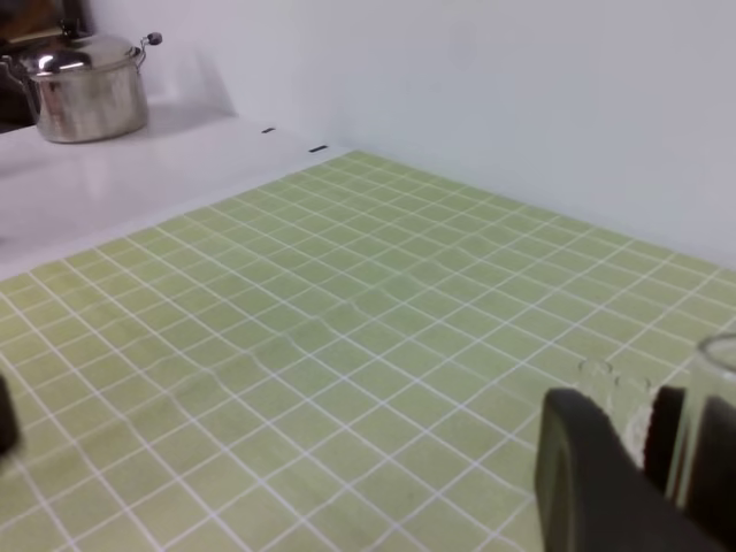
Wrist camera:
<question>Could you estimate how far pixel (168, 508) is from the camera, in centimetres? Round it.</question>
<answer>48 centimetres</answer>
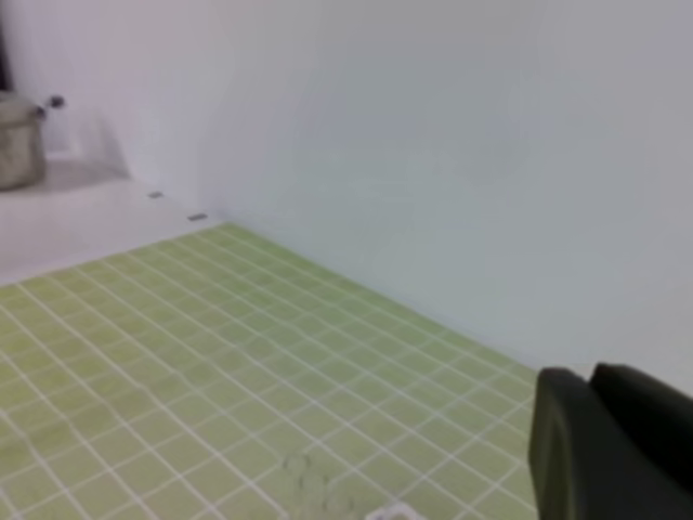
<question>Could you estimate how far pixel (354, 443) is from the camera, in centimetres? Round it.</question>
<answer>62 centimetres</answer>
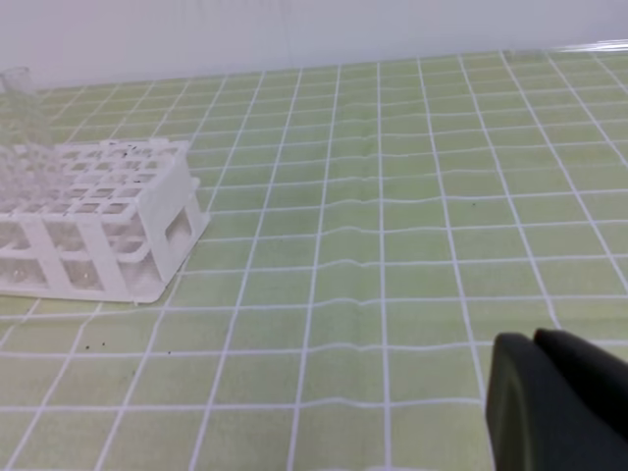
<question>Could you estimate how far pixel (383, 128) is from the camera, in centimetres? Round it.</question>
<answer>58 centimetres</answer>
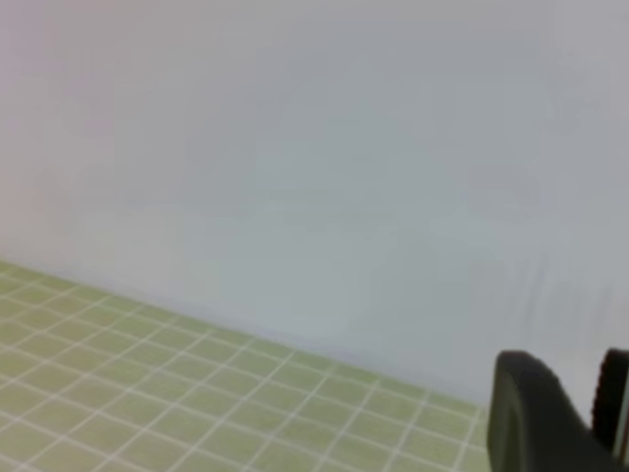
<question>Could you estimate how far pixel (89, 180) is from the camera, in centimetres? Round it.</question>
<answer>77 centimetres</answer>
